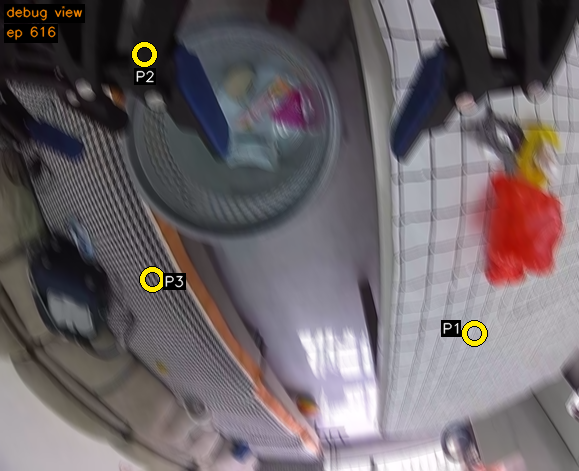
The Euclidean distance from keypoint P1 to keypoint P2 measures 20.8 in.
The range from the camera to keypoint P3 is 28.9 in.
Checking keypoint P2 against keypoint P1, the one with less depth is keypoint P2.
